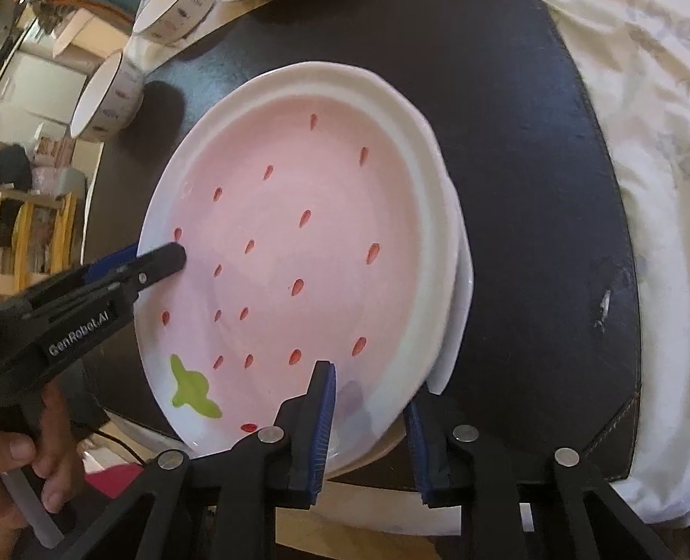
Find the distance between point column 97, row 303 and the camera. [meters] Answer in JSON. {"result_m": 0.113}
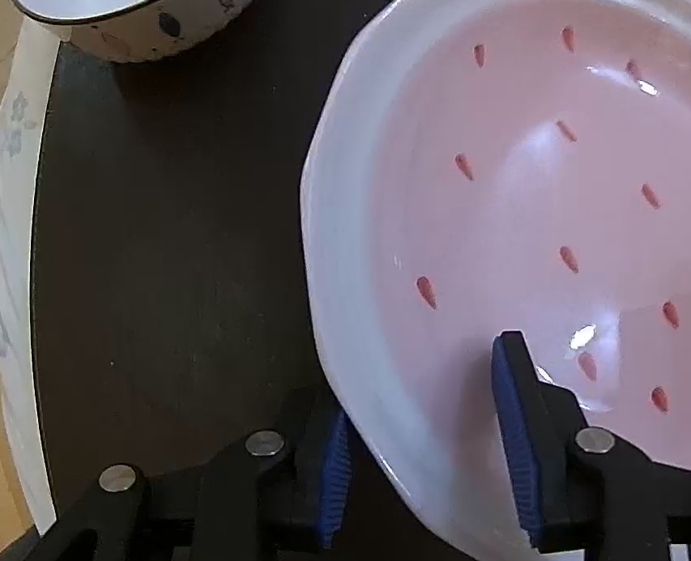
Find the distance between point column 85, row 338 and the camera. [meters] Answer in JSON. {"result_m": 0.175}
